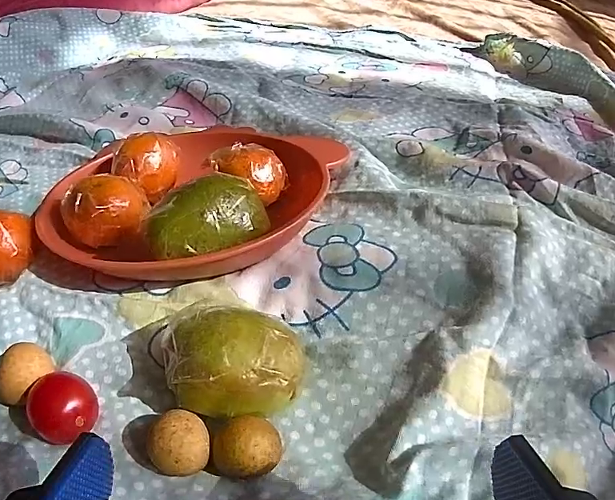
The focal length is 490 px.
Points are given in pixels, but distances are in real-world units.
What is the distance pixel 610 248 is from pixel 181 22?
0.517 m

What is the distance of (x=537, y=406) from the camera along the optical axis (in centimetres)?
16.9

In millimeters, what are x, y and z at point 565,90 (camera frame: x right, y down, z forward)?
(243, -158, 405)

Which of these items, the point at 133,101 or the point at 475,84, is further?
the point at 475,84

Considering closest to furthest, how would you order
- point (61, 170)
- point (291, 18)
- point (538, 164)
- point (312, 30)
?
point (538, 164), point (61, 170), point (312, 30), point (291, 18)

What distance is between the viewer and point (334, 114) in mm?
347

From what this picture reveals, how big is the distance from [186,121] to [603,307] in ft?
0.942

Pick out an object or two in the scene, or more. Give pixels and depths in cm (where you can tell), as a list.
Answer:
- wrapped green fruit (208, 215): 19.7 cm
- red tomato (61, 408): 15.7 cm
- orange plate (280, 226)

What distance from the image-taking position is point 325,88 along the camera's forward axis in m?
0.393

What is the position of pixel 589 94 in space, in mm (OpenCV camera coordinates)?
(256, -149, 381)

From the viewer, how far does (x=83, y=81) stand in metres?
0.430

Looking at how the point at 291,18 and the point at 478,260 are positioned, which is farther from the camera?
the point at 291,18

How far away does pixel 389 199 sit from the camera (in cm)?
23.6

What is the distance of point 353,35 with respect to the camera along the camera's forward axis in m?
0.504

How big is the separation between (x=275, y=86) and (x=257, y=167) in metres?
0.166

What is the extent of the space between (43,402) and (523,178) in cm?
25.1

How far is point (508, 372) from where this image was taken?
17.6 centimetres

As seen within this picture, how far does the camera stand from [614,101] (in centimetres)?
35.4
